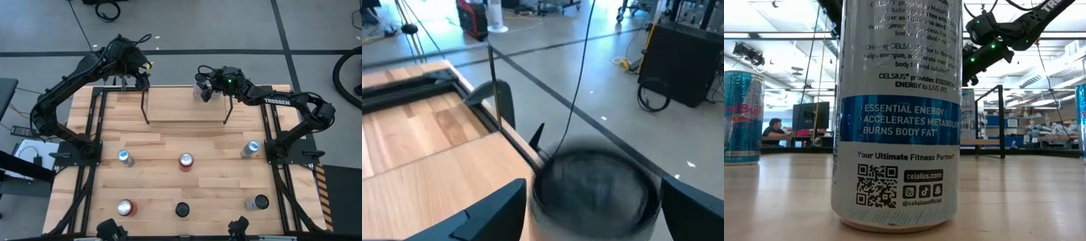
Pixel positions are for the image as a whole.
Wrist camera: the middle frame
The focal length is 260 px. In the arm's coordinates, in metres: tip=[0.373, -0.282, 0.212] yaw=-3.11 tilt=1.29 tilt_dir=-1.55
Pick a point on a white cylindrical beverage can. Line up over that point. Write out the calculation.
White cylindrical beverage can: pixel (593, 212)
Going straight down, the gripper lands at: (596, 186)
Error right in the image ≈ -0.003 m
Error up in the image ≈ -0.017 m
Image right, in the arm's axes = (cos(yaw), sin(yaw)) = (cos(-3.11), sin(-3.11)) = (-1.000, -0.032)
Image up, in the arm's axes = (-sin(yaw), cos(yaw)) = (0.032, -1.000)
Move = error right × image right + error up × image up = -0.003 × (-1.000, -0.032) + (-0.017) × (0.032, -1.000) = (0.002, 0.017) m
New position = tip + move = (0.373, -0.282) + (0.002, 0.017) = (0.375, -0.265) m
Distance to move = √(0.002² + 0.017²) = 0.017 m
Already lined up (within 0.02 m)? 0.017 < 0.02, so yes
